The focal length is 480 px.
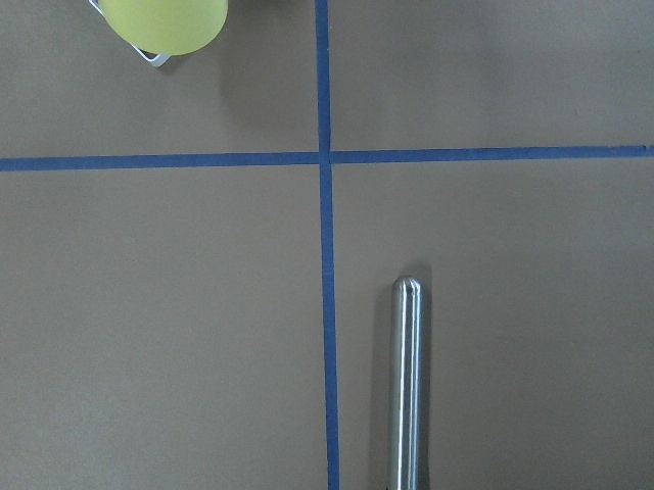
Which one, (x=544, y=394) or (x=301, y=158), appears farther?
(x=544, y=394)

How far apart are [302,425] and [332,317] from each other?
9.3 cm

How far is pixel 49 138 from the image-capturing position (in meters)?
0.366

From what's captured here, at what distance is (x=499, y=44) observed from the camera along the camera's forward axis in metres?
0.378

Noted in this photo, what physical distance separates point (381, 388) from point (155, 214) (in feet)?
0.756

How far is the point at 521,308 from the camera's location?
1.298 ft

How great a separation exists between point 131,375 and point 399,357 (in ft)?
0.711

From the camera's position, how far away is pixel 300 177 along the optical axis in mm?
378

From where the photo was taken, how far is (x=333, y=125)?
1.235 feet

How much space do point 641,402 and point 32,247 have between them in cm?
52.0

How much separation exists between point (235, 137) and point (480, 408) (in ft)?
0.989

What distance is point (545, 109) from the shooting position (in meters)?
0.384

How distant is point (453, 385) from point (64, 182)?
352mm

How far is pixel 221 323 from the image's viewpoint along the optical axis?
1.258 ft

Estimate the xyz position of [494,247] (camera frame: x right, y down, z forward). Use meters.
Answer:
(0.137, 0.000, 0.390)

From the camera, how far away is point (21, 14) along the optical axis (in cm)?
35.8

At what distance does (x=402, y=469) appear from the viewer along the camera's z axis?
38.9 centimetres

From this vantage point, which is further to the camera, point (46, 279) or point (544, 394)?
point (544, 394)

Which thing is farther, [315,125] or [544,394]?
[544,394]

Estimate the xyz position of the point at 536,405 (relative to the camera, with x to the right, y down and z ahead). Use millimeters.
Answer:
(178, 134, 403)

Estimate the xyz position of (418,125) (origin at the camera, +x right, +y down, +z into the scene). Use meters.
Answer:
(0.073, -0.098, 0.380)
